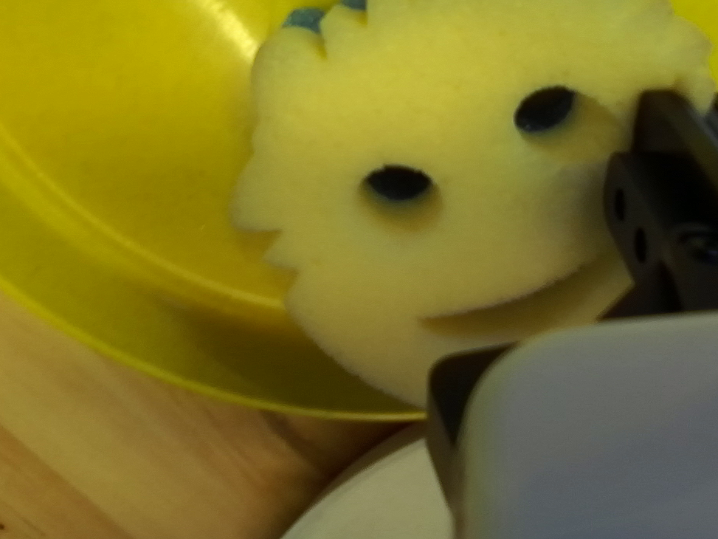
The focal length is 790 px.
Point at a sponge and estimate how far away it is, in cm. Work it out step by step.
Position in the image: (461, 142)
Opposite edges: (265, 255), (705, 35)
Size in the image = sqrt((705 - 265)^2 + (255 - 35)^2) = 492 px
Real size: about 9.9 cm
Distance = focal length * real size / size in the image = 790 * 9.9 / 492 = 15.9 cm
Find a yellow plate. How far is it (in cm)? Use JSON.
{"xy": [106, 38], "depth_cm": 19.2}
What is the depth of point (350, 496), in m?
0.234
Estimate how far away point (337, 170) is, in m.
0.162
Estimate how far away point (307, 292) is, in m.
0.174
